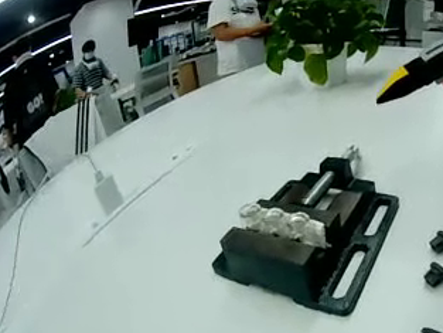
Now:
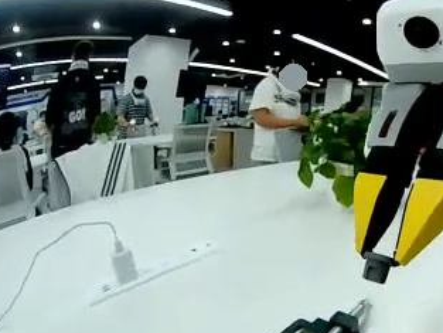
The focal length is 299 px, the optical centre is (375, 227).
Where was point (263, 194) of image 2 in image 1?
[236, 96]
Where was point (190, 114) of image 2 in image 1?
[147, 58]
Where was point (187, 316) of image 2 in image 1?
[177, 212]
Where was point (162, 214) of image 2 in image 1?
[138, 142]
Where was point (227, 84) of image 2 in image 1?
[178, 20]
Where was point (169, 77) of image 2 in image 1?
[117, 31]
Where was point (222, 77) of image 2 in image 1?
[172, 15]
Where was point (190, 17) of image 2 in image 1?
out of view
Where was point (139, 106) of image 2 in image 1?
[94, 70]
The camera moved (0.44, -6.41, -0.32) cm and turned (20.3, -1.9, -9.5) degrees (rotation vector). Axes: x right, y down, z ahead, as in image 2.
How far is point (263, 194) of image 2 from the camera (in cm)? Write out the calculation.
In image 1: (236, 96)
Lens distortion: too large to triangulate
Estimated depth ≈ 92.1 cm
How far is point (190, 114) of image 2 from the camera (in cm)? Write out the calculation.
In image 1: (147, 58)
Lens distortion: too large to triangulate
Estimated depth ≈ 329.6 cm
